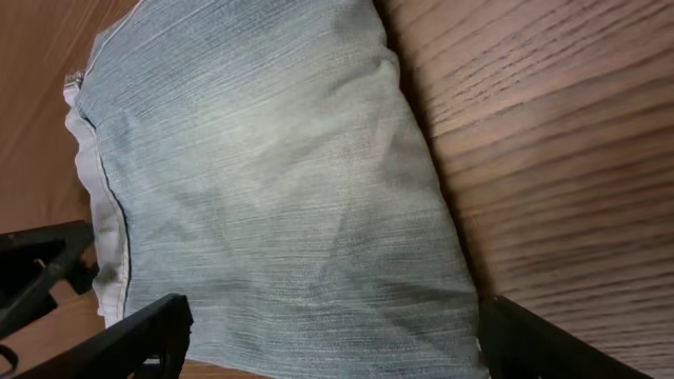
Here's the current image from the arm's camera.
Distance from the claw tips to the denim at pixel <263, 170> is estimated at 111 millimeters.
